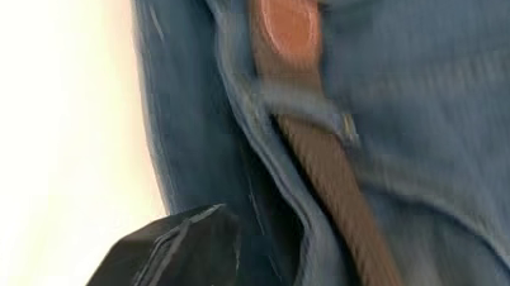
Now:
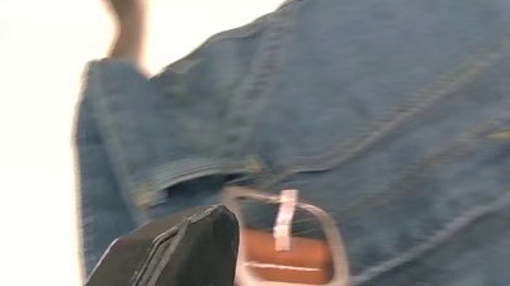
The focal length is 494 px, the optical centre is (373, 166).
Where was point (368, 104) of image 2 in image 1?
out of view
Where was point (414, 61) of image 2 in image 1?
out of view
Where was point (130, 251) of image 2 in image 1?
on the gripper
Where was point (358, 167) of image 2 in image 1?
out of view
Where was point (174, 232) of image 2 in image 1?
on the gripper
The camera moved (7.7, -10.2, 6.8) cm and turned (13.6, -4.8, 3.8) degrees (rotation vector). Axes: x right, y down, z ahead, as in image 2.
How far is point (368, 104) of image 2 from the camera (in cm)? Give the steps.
Match in image 1: out of view, so can't triangulate
Depth by eye ≈ 25.1 cm
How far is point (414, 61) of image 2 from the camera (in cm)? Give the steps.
Match in image 1: out of view, so can't triangulate
Depth by eye ≈ 26.4 cm
